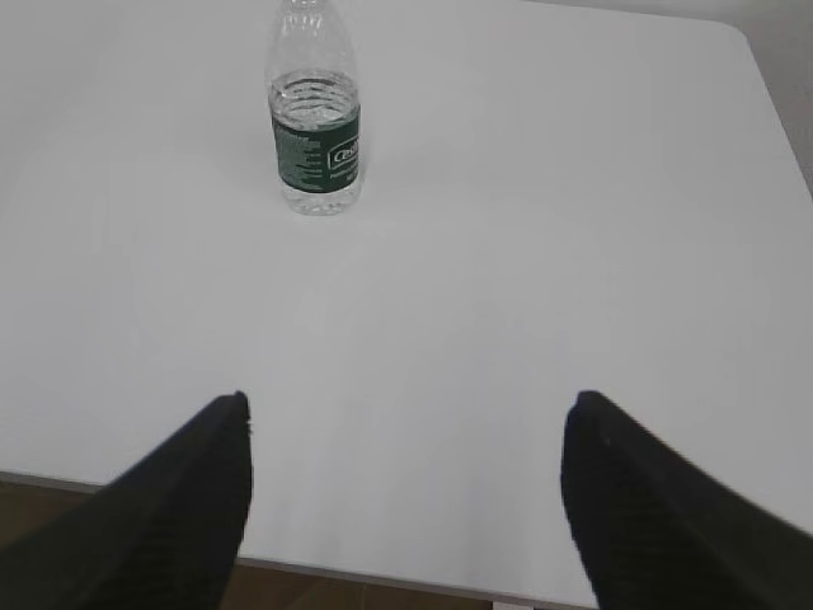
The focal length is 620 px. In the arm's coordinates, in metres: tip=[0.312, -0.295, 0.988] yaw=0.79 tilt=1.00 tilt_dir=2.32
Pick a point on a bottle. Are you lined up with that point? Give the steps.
Bottle: at (311, 88)
Going straight down, the gripper lands at: (365, 585)
Offset right in the image ~ -0.040 m
Offset up in the image ~ 0.270 m
Image right, in the arm's axes = (cos(yaw), sin(yaw)) = (cos(0.79), sin(0.79)) = (0.704, 0.710)
Image up, in the arm's axes = (-sin(yaw), cos(yaw)) = (-0.710, 0.704)
Move = offset right * image right + offset up * image up = -0.040 * (0.704, 0.710) + 0.270 * (-0.710, 0.704) = (-0.220, 0.162) m
New position = tip + move = (0.312, -0.295) + (-0.220, 0.162) = (0.092, -0.133) m
Length of the move = sqrt((-0.220)**2 + 0.162**2) = 0.273 m
Lined up (within 0.02 m)? 0.273 >= 0.02, so no
